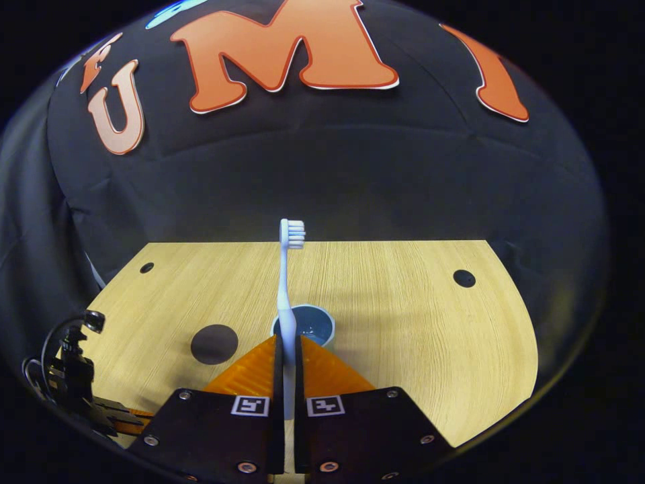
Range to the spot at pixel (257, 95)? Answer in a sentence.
The spot at pixel (257, 95) has a depth from the camera of 28 cm.

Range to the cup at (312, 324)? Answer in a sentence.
The cup at (312, 324) has a depth from the camera of 28 cm.

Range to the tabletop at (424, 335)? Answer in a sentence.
The tabletop at (424, 335) has a depth from the camera of 29 cm.

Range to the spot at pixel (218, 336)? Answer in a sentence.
The spot at pixel (218, 336) has a depth from the camera of 32 cm.

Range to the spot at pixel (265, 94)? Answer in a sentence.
The spot at pixel (265, 94) has a depth from the camera of 27 cm.

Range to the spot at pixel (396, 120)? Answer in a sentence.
The spot at pixel (396, 120) has a depth from the camera of 30 cm.

